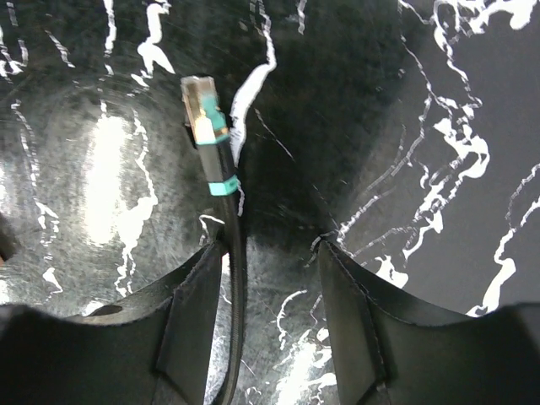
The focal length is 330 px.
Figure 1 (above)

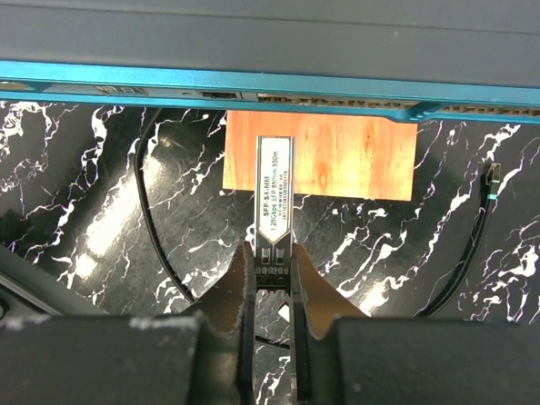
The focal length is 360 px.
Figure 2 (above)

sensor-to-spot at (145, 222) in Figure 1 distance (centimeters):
14.6
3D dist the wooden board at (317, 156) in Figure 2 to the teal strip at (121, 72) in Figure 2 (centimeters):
32.2
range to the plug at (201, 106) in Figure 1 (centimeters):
11.9
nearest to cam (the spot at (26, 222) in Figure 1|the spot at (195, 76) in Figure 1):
spot at (195, 76) in Figure 1
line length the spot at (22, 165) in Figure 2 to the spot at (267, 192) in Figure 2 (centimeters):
40.1
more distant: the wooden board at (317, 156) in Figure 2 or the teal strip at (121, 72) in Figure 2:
wooden board
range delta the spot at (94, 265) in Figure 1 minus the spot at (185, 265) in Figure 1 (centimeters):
4.1
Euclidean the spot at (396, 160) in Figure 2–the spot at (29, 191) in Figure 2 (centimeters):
42.5
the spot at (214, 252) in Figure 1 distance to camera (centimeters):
13.4
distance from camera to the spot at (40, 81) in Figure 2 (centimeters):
10.5
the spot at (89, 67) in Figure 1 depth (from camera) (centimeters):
12.1
